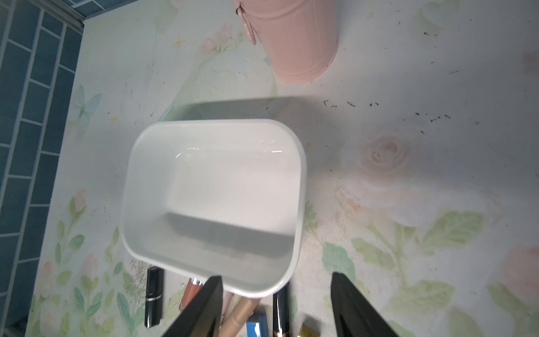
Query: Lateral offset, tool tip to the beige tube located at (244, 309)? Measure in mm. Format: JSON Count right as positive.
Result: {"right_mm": -36}
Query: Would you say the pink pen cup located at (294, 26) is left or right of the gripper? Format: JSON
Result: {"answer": "right"}
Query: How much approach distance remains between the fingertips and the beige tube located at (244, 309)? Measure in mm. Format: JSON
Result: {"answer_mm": 78}
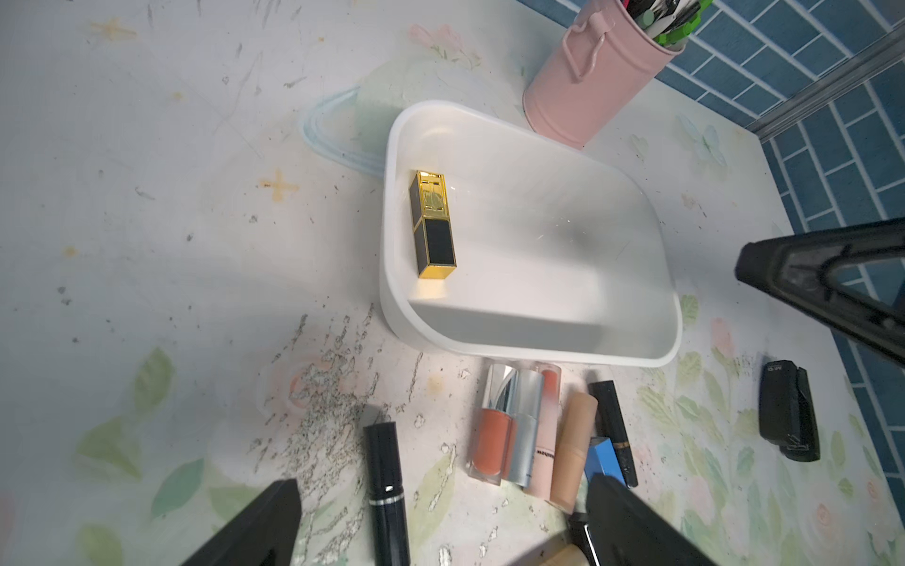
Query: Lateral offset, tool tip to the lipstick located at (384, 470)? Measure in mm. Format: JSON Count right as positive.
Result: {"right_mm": -33}
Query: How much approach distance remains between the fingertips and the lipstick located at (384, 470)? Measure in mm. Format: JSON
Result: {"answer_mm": 61}
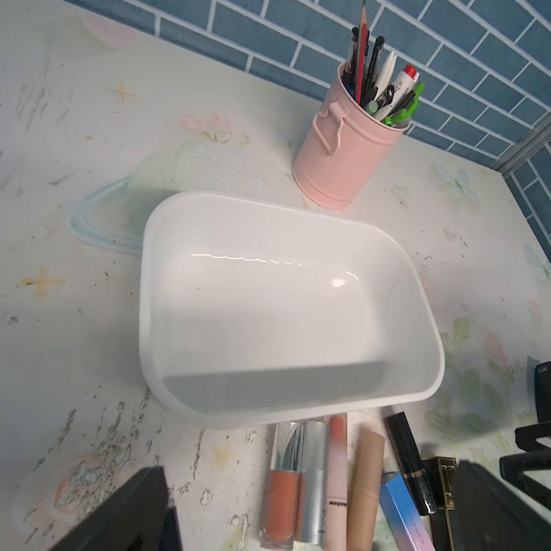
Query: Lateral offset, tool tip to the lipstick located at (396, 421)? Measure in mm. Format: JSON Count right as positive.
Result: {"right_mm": 81}
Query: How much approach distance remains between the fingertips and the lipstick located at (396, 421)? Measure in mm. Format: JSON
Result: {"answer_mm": 141}
